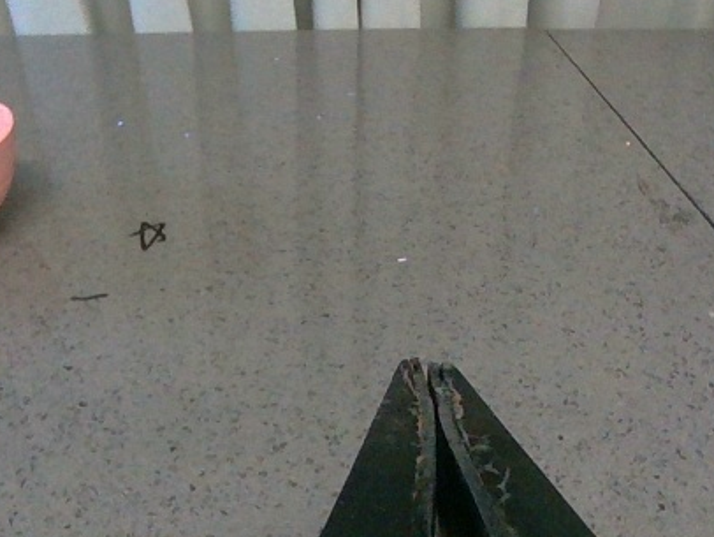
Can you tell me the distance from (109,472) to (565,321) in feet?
0.631

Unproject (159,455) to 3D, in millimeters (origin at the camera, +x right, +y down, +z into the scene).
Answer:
(-69, 65, 247)

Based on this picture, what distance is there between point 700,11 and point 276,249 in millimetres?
609

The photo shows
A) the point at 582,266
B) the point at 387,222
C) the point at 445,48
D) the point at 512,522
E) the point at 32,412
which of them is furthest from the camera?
the point at 445,48

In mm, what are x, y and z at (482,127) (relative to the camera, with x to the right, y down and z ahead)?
(89, -100, 491)

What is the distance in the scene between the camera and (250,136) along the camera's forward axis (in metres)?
0.480

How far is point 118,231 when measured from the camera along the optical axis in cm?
37.4

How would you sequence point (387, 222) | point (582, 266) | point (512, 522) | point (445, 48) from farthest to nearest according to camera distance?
point (445, 48) > point (387, 222) > point (582, 266) > point (512, 522)

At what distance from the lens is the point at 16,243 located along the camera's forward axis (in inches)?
14.23

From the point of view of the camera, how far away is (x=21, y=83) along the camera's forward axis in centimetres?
58.0

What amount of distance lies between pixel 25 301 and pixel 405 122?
0.285 meters

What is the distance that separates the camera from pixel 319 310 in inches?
12.41

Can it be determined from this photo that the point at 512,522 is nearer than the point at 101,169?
Yes

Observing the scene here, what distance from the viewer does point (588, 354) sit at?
290mm

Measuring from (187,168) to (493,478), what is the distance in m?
0.393

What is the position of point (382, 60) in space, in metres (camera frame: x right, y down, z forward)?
(0.023, -0.186, 0.617)

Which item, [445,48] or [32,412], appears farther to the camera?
[445,48]

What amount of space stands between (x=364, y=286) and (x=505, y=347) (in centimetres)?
7.3

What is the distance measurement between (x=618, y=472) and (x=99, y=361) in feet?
0.657

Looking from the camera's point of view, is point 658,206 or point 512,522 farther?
point 658,206

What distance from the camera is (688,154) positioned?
451 mm

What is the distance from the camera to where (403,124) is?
1.623 ft

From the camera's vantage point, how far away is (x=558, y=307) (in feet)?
1.036
